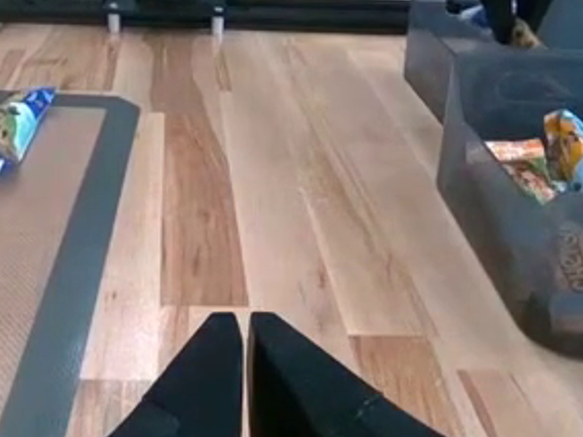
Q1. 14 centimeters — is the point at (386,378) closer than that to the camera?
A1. no

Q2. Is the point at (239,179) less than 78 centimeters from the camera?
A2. yes

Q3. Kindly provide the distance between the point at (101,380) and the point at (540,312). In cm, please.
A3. About 20.6 centimeters.

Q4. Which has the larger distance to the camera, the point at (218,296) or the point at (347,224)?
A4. I think the point at (347,224).

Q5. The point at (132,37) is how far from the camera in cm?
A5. Depth: 66.1 centimeters.

